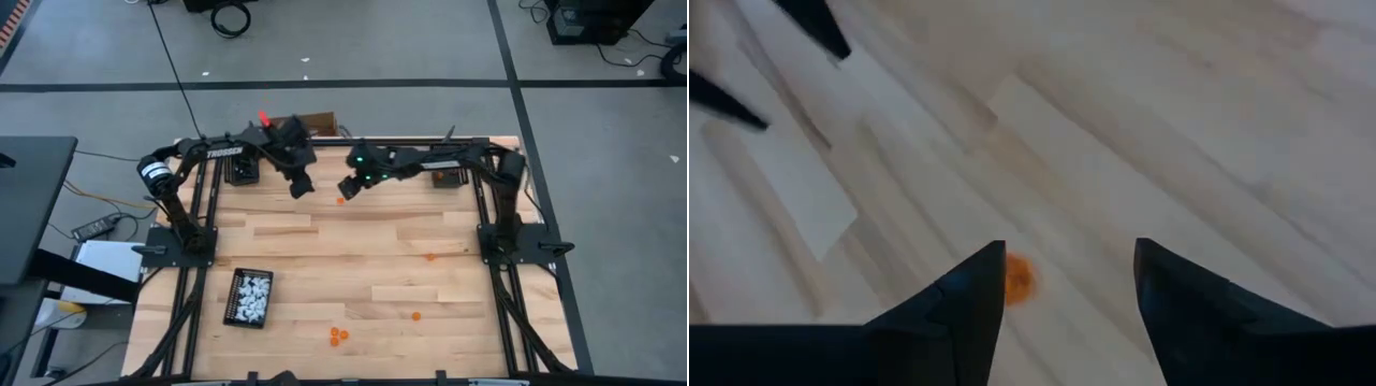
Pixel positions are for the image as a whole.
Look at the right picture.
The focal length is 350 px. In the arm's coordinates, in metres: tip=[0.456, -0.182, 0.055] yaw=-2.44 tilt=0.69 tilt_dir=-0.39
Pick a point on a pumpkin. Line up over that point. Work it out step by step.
Pumpkin: at (1017, 276)
Going straight down, the gripper lands at: (1101, 263)
Gap right in the picture: about -0.041 m
Gap up in the picture: about -0.006 m
Picture right, in the arm's axes = (cos(yaw), sin(yaw)) = (cos(-2.44), sin(-2.44)) = (-0.764, -0.645)
Picture up, in the arm's axes = (-sin(yaw), cos(yaw)) = (0.645, -0.764)
Move = gap right * picture right + gap up * picture up = -0.041 * (-0.764, -0.645) + (-0.006) * (0.645, -0.764) = (0.027, 0.031) m
New position = tip + move = (0.456, -0.182) + (0.027, 0.031) = (0.483, -0.151) m
Length of the move = sqrt(0.027^2 + 0.031^2) = 0.041 m
Lined up before the move (within 0.02 m)? 0.041 >= 0.02, so no
